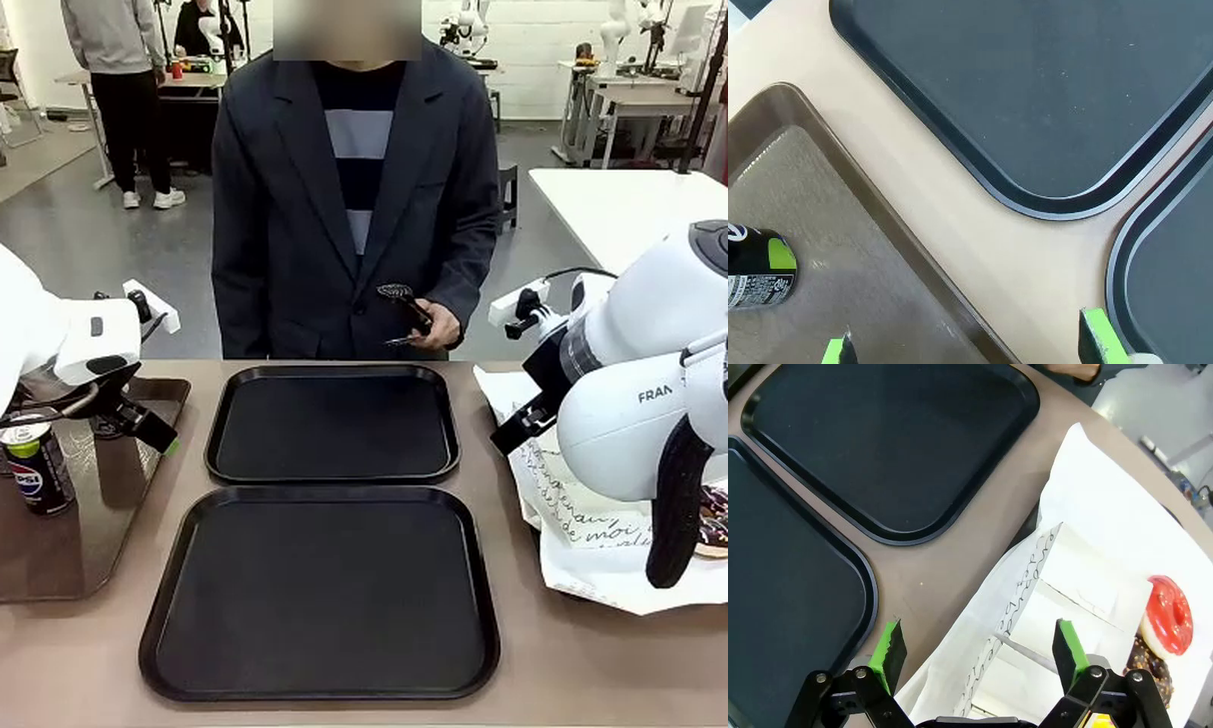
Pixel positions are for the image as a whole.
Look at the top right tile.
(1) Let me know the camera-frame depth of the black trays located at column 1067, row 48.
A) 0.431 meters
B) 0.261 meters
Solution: B) 0.261 meters
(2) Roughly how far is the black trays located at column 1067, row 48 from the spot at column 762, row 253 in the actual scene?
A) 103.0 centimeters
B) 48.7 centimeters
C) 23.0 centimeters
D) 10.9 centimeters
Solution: C) 23.0 centimeters
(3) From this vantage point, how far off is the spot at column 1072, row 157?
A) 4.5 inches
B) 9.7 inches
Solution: B) 9.7 inches
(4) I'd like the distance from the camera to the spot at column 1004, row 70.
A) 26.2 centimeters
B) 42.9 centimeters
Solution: A) 26.2 centimeters
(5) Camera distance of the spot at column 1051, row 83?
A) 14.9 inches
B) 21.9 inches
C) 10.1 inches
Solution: C) 10.1 inches
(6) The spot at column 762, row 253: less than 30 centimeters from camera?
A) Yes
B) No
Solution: A) Yes
